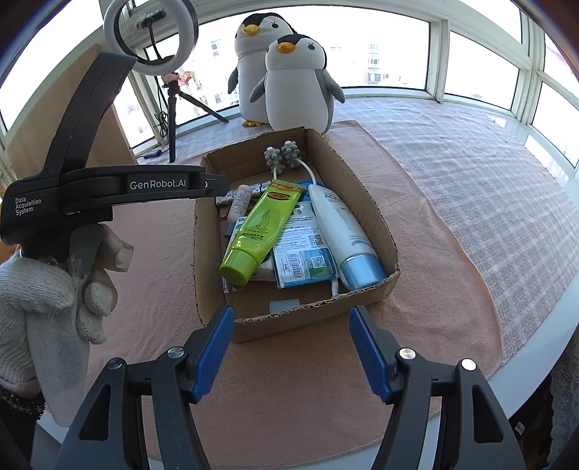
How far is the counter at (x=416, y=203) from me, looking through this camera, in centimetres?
26.8 cm.
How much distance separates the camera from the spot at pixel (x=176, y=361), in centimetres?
Roughly 6.6 cm from the viewpoint.
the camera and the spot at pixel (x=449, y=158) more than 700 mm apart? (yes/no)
No.
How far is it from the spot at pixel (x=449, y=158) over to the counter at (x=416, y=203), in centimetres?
Best guess: 18.8 cm.
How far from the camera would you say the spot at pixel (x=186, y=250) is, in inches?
Depth: 10.9 in.
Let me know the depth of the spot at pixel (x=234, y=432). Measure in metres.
0.150 m, roughly.
